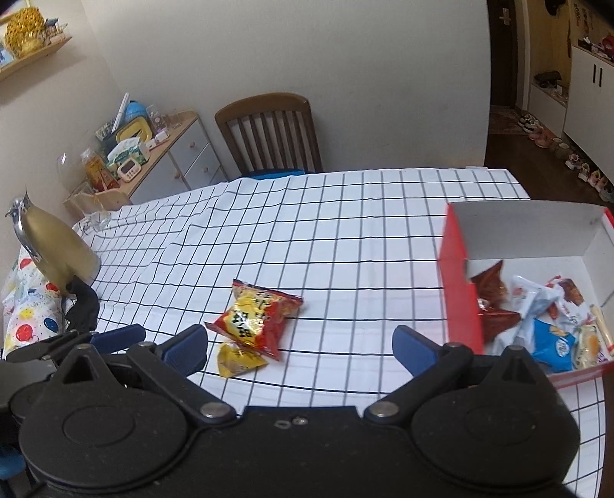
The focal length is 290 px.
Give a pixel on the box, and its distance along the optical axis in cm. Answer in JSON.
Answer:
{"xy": [459, 268], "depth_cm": 26.3}

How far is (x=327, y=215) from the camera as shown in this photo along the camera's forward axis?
48.7 cm

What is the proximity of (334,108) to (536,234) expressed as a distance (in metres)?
0.970

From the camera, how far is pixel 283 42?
2.755 ft

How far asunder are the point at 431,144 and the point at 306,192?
879 mm

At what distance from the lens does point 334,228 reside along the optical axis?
18.17 inches

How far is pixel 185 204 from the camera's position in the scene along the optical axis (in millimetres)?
636

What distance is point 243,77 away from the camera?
967 millimetres

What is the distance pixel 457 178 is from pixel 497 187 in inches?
3.32

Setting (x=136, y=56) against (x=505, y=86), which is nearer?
(x=136, y=56)

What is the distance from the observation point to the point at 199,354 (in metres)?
0.116

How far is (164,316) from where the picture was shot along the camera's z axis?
42.9 centimetres

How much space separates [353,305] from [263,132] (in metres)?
1.023

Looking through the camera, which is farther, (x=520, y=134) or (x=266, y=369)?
(x=520, y=134)

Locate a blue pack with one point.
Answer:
[555, 347]

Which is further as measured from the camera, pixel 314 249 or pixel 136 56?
pixel 136 56

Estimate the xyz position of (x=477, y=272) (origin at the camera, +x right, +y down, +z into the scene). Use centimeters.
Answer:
(24.2, 1.6, 34.0)

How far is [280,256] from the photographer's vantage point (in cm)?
45.2

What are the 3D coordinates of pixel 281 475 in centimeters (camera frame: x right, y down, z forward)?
(-0.3, 3.7, 3.9)
